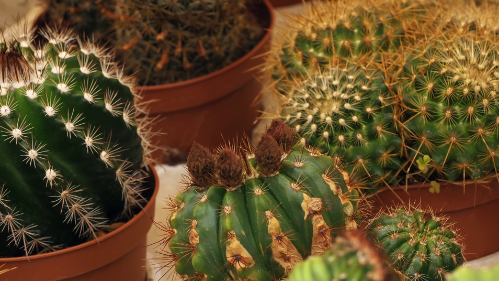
(1) Range to the terracotta pot at column 475, row 209 in centimetres? Roughly is fine. Digits only.
Solution: 47
(2) Range to the cactus at column 435, row 103 in centimetres? Roughly is fine. Digits only.
Solution: 45
(3) Range to the spiny cactus top at column 257, row 215 in centimetres? Roughly is fine. Digits only.
Solution: 37
(4) Range to the point at column 361, row 252 in centimetres? Roughly is fine. Digits only.
Solution: 30
(5) Range to the point at column 14, row 120 in centimetres? Roughly is fine. Digits only.
Solution: 42
(6) Range to the point at column 248, row 44 in centimetres? Roughly is fine. Digits only.
Solution: 59
(7) How far does the point at column 4, row 130 lie from the point of view of this shot in centimetres? Roughly is fine. Digits only.
Solution: 41
